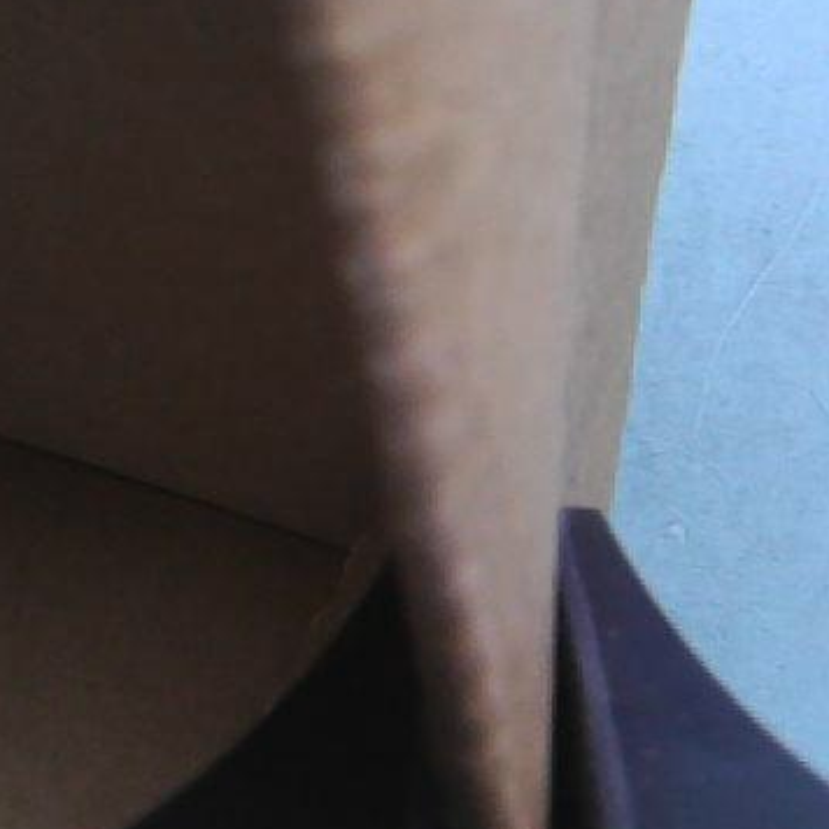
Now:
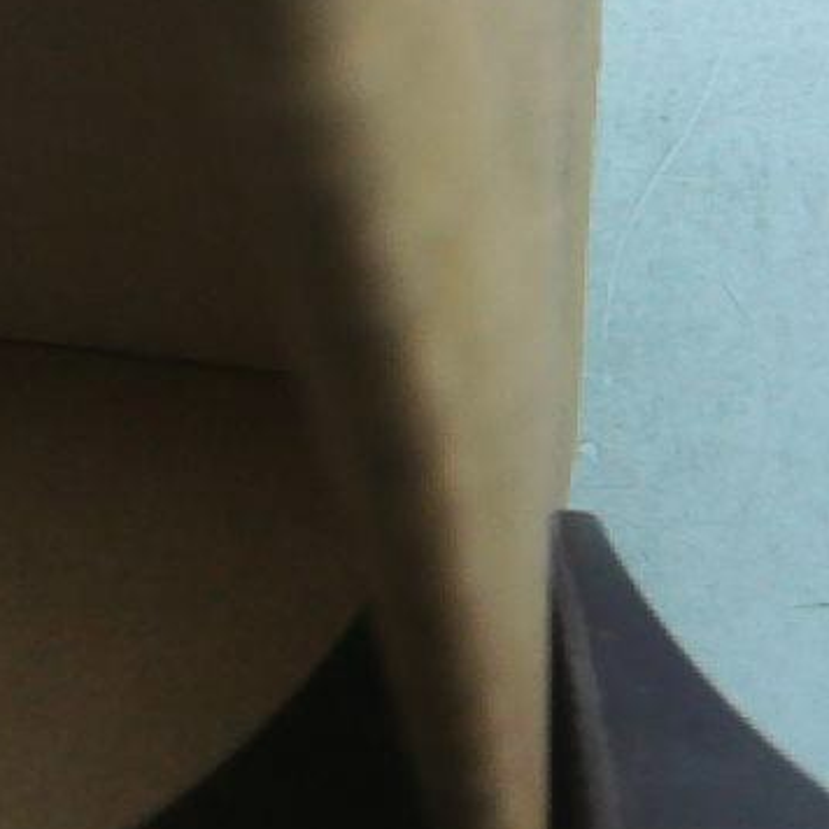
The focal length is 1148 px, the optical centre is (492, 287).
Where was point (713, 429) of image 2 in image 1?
[793, 524]
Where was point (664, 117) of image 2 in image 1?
[767, 230]
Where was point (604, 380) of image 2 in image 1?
[695, 468]
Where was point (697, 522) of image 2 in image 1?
[772, 607]
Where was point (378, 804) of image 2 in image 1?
on the gripper
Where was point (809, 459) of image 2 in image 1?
out of view
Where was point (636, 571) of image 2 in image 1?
[714, 646]
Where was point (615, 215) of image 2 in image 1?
[716, 317]
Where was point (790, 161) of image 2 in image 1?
out of view
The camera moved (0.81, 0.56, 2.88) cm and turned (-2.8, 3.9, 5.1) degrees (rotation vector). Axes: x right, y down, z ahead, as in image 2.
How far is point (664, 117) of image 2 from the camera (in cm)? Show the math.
Match in image 1: (767, 230)
Lens distortion: small
Corrected for the turn = (767, 230) rotated by (2.8, -3.9, -5.1) degrees = (678, 154)
Shift in y = 154 - 117 = 37 px
Pixels from centre = 154 - 287 = -133 px
Depth = (focal length * move down - pixels from centre * move ahead) / shift = (1148 * 0.56 - (-133) * 2.88) / 37 = (642.88 - (-383.04)) / 37 = 1025.92 / 37 = 27.7 cm
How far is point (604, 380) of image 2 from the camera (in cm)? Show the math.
Match in image 1: (695, 468)
Lens distortion: small
Corrected for the turn = (695, 468) rotated by (2.8, -3.9, -5.1) degrees = (627, 394)
Shift in x = 627 - 604 = 23 px
Pixels from centre = 627 - 492 = 135 px
Depth = (focal length * move right - pixels from centre * move ahead) / shift = (1148 * 0.81 - 135 * 2.88) / 23 = (929.88 - 388.8) / 23 = 541.08 / 23 = 23.5 cm
